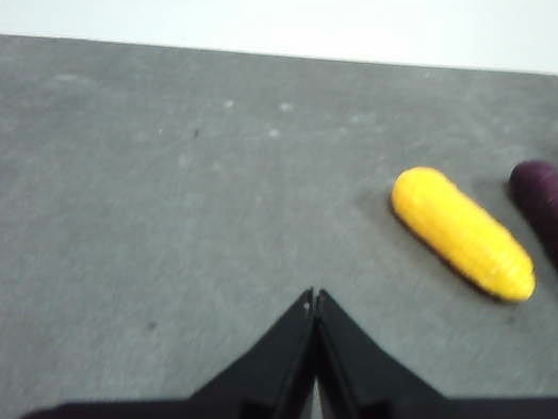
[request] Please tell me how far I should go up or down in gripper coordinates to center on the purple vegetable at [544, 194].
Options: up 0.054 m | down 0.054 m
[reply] down 0.054 m
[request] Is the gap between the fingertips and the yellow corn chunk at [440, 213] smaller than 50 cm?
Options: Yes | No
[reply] Yes
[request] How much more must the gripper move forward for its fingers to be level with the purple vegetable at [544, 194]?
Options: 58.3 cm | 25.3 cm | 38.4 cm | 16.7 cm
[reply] 25.3 cm
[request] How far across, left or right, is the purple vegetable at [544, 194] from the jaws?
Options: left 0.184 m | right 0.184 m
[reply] right 0.184 m
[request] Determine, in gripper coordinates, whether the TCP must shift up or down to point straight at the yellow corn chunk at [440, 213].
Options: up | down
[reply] down
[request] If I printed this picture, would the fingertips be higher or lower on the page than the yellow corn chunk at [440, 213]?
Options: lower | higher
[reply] lower
